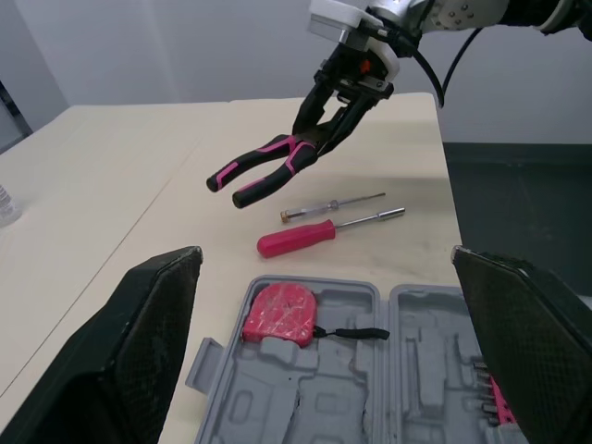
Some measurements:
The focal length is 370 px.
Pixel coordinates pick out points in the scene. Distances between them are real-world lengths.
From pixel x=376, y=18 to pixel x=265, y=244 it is 0.23 meters.
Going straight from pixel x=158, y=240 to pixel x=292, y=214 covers 0.17 meters.
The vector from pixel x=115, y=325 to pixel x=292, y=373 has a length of 0.24 meters.
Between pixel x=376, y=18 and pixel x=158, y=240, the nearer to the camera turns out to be pixel x=376, y=18.
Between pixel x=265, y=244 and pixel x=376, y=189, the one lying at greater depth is pixel x=376, y=189.
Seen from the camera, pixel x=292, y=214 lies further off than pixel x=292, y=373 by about 0.15 meters.
